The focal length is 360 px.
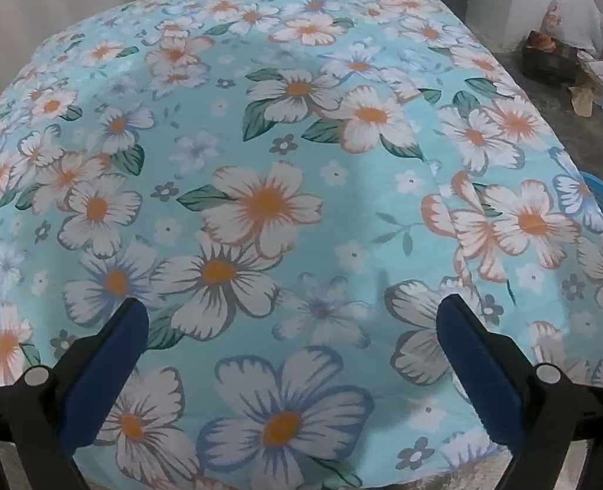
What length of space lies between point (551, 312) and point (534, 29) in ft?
4.847

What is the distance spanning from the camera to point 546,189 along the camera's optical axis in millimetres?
208

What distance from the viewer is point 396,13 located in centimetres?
34.3

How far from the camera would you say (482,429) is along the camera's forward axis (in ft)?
0.442

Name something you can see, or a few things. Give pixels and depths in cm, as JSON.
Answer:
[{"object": "flowered bedspread", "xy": [233, 192], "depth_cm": 21.7}]

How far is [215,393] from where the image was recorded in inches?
6.06

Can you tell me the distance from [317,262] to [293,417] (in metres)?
0.080

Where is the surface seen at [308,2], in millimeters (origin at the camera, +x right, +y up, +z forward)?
(10, 279, 350)

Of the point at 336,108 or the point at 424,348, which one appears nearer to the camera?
the point at 424,348

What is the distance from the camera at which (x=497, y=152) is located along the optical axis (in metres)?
0.226

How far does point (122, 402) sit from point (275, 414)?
3.04 inches

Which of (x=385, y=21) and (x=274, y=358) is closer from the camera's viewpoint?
(x=274, y=358)

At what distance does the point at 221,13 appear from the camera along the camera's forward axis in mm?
358

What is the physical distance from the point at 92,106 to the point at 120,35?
0.553 feet

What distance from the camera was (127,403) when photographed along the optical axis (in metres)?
0.153

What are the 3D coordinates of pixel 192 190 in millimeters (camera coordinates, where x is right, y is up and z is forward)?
(-69, 34, 221)

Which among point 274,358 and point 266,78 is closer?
point 274,358

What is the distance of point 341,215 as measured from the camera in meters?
0.202
